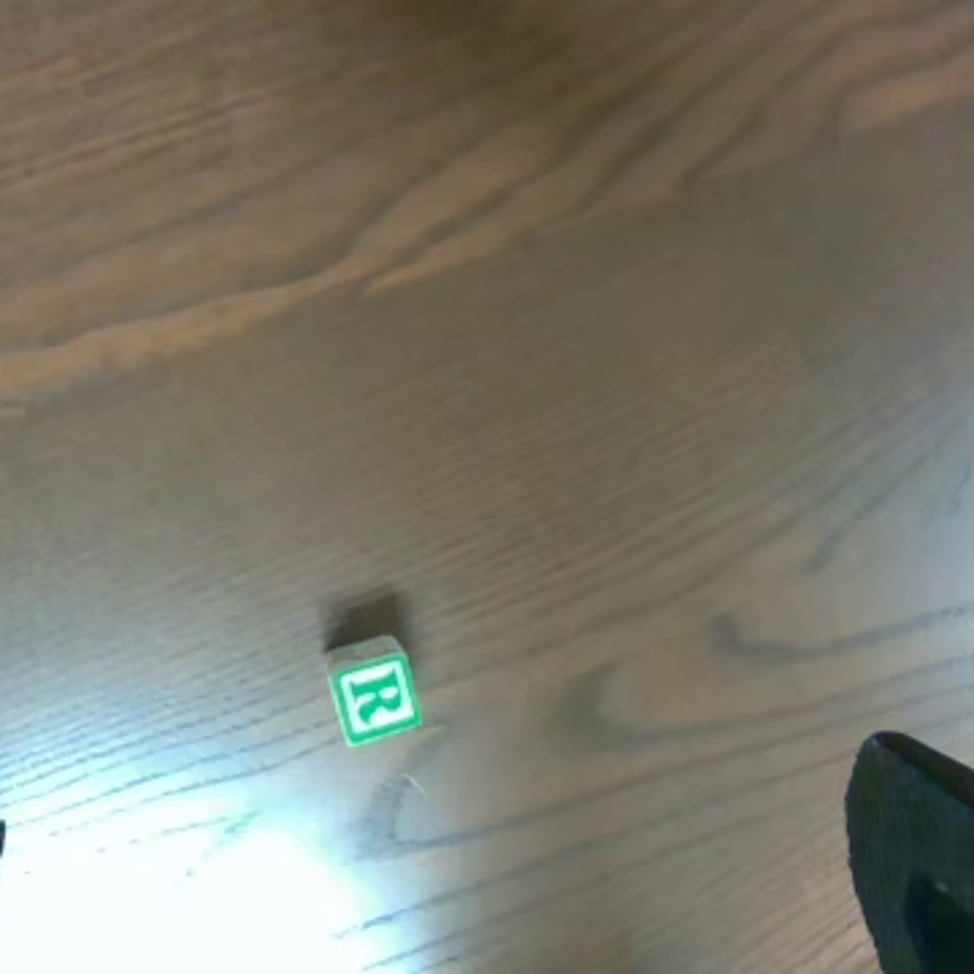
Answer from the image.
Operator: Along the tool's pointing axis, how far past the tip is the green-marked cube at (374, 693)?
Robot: I'd say 19.7 cm.
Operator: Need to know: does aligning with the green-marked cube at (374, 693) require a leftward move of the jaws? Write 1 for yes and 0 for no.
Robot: 1
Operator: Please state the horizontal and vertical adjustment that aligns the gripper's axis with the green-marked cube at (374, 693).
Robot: It's 1.3 cm to the left and 13.9 cm down.
